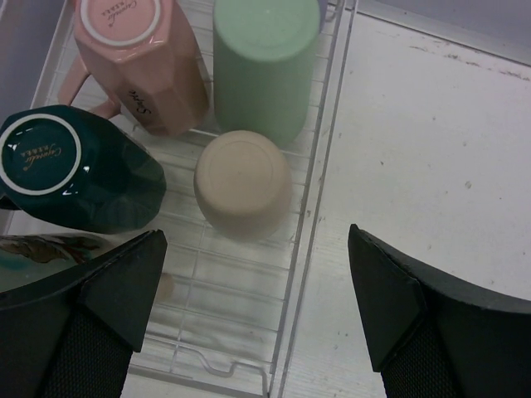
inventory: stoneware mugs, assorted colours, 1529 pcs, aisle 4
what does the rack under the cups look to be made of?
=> metal wire
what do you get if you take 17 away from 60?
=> 43
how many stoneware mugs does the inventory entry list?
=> 1529 pcs
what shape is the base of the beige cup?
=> round
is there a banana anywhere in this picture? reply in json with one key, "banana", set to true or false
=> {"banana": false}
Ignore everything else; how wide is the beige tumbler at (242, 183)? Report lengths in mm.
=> 58mm
